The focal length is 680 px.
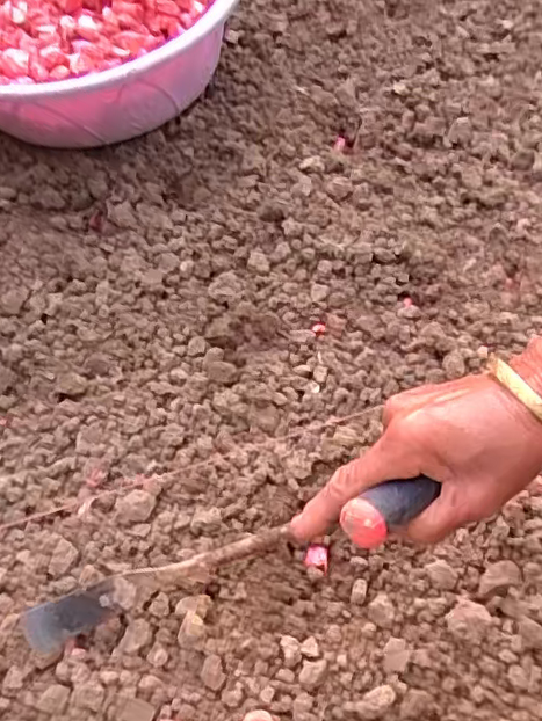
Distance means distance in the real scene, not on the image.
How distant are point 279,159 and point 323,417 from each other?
0.307m

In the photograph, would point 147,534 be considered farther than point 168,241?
No

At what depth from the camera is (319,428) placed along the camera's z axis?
56.7 centimetres

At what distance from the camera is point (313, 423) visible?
0.568m

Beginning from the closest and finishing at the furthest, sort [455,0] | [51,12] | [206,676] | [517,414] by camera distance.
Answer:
[517,414], [206,676], [51,12], [455,0]

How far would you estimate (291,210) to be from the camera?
2.250ft

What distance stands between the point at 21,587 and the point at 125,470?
0.109 m

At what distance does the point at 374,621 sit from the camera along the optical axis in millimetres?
483

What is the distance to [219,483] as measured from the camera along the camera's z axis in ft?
1.793

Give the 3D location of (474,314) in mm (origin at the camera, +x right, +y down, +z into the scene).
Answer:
(184, -42, 602)

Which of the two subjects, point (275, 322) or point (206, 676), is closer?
point (206, 676)

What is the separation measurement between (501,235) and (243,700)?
17.94 inches

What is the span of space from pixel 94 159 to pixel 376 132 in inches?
12.19

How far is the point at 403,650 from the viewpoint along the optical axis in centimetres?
47.4

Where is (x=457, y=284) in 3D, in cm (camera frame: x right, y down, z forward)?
(17.5, -7.1, 62.1)

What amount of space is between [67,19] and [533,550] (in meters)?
0.714

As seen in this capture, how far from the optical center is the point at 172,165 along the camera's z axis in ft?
2.421

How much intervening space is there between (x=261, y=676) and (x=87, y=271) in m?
0.401

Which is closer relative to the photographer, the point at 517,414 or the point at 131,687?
the point at 517,414

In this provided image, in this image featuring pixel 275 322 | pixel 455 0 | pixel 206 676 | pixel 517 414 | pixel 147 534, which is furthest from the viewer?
pixel 455 0

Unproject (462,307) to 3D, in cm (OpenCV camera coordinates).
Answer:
(17.5, -4.9, 60.7)

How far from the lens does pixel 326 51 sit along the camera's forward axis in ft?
2.693

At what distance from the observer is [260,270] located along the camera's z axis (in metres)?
0.653
